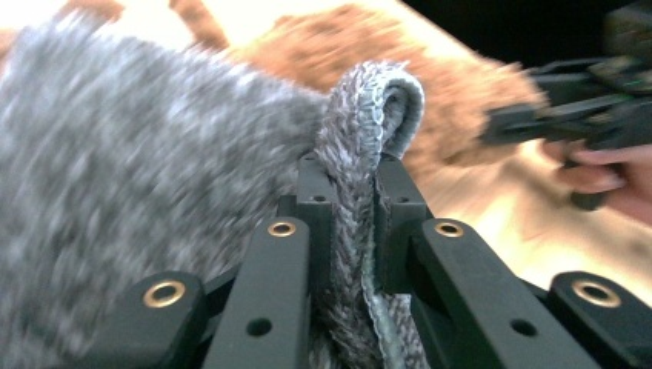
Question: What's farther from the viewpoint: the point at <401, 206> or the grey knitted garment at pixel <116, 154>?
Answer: The grey knitted garment at pixel <116, 154>.

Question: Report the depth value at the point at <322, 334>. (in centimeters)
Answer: Approx. 10 centimeters.

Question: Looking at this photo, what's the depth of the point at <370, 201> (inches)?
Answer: Approx. 4 inches.

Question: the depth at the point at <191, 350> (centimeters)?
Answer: Approx. 6 centimeters.

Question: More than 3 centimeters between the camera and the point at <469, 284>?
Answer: Yes.

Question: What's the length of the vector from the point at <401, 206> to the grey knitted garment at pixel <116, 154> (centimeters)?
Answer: Approx. 10 centimeters.

